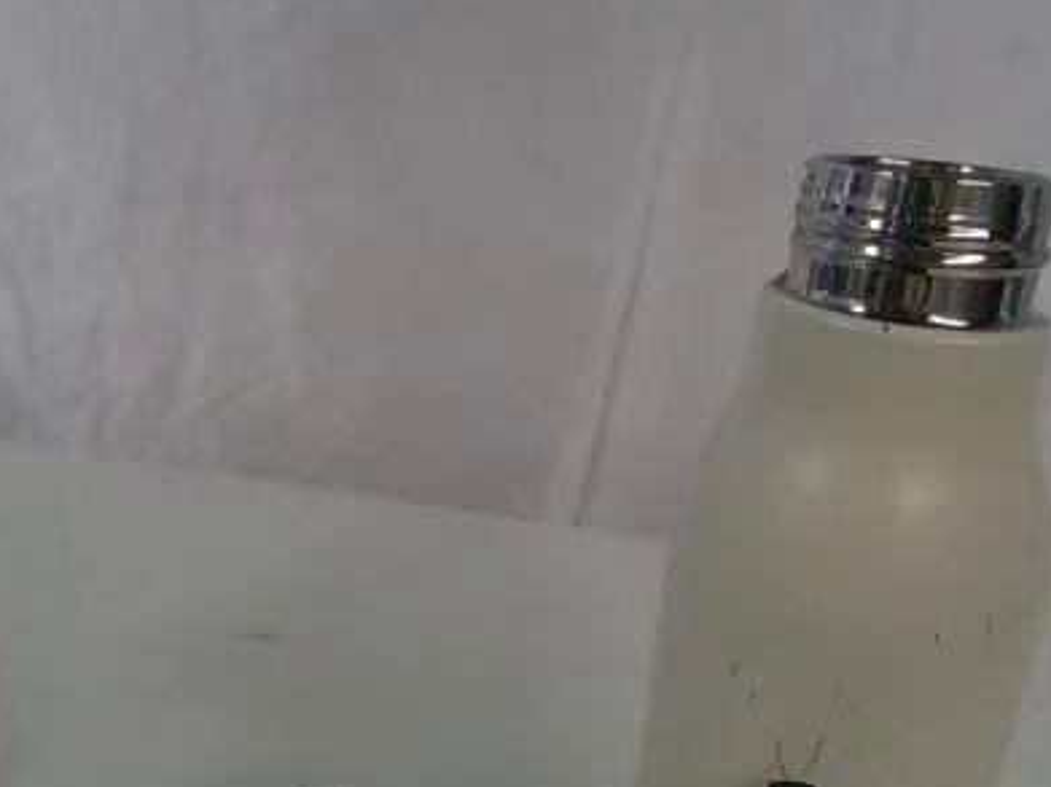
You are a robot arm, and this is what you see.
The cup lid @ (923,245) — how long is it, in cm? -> about 3.7 cm
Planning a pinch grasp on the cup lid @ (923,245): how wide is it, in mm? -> about 24 mm
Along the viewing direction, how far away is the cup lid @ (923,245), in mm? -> about 153 mm
